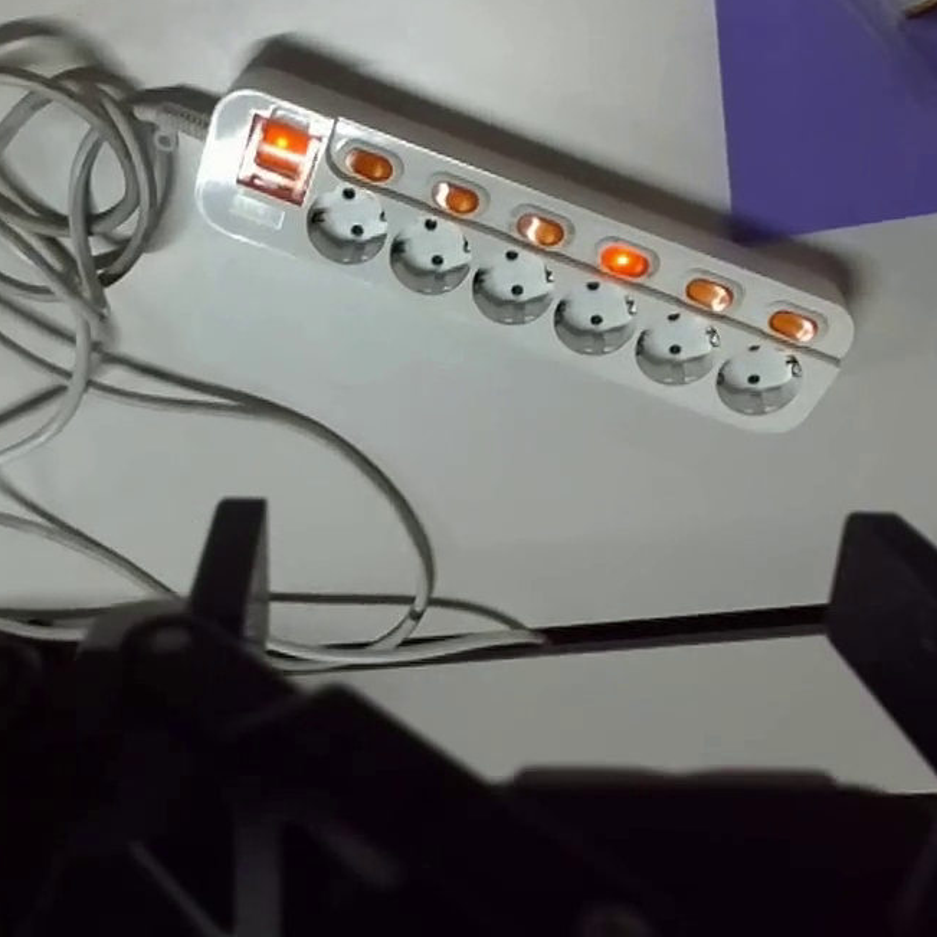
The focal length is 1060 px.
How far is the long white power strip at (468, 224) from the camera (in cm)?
49.3
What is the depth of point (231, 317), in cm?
58.0
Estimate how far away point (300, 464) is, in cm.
62.7
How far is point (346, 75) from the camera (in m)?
0.499
